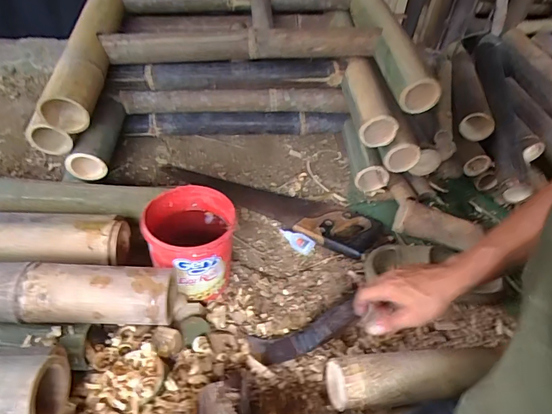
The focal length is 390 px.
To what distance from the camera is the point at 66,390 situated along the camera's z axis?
46.5 cm

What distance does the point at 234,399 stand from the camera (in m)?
0.512

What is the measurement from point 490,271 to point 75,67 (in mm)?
708

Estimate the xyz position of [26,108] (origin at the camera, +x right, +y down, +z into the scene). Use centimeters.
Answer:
(-61.7, -24.3, 96.6)

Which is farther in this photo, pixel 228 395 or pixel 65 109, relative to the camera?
pixel 65 109

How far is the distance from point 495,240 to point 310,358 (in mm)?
321

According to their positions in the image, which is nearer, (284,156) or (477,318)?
(477,318)

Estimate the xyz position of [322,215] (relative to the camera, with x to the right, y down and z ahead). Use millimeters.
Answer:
(97, 17, 816)

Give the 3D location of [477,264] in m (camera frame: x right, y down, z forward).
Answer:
(0.242, 0.070, 0.472)

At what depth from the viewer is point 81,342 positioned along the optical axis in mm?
553

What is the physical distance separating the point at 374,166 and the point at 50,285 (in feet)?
2.069

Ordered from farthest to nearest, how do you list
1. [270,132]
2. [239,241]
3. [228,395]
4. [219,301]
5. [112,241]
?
[270,132]
[239,241]
[219,301]
[112,241]
[228,395]

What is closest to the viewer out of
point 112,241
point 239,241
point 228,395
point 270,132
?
point 228,395

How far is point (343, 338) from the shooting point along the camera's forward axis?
636 mm

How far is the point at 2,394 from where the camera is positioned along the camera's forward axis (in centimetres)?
39.6

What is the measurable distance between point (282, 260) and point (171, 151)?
40.8cm

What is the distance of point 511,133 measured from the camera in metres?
0.926

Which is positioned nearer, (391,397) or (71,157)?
(391,397)

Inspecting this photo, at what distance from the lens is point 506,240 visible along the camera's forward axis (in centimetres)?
45.8

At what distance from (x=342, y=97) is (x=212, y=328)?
57.4 centimetres

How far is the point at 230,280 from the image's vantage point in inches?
27.90

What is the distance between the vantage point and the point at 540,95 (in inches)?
41.46

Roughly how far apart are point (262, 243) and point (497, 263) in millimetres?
424
